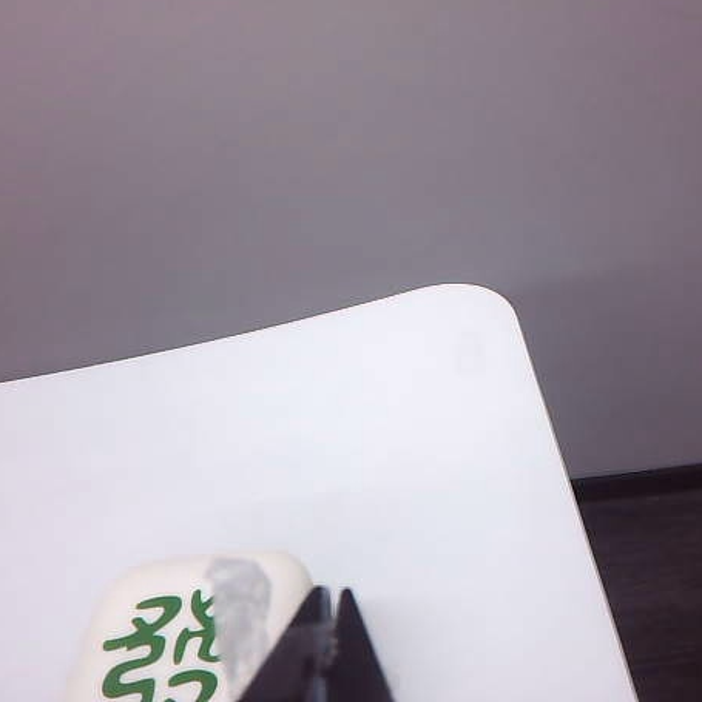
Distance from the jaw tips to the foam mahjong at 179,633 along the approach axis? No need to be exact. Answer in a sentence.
That'd be 5 inches.
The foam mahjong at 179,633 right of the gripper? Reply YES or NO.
NO
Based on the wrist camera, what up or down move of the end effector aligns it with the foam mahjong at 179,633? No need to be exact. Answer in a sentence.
Offset is 8 inches down.
